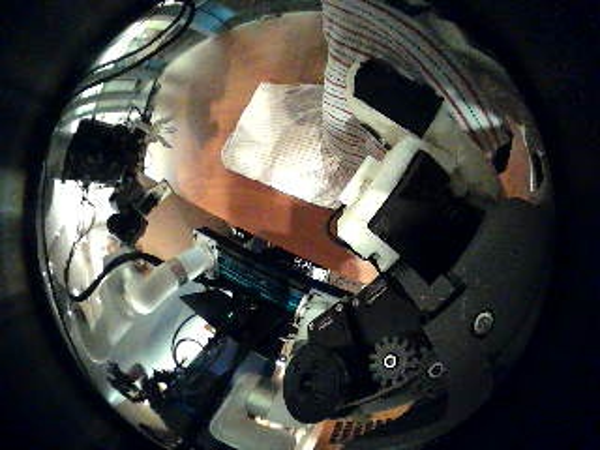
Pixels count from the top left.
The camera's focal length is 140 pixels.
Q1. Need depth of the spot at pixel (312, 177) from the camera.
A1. ~22.1 centimetres

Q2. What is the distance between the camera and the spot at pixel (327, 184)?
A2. ~21.8 centimetres

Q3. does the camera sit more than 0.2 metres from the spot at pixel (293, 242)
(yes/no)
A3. yes

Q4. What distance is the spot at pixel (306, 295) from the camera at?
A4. ~37.2 centimetres

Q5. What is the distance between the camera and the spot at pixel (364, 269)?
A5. ~24.8 centimetres

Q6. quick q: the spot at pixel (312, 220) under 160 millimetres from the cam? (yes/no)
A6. no

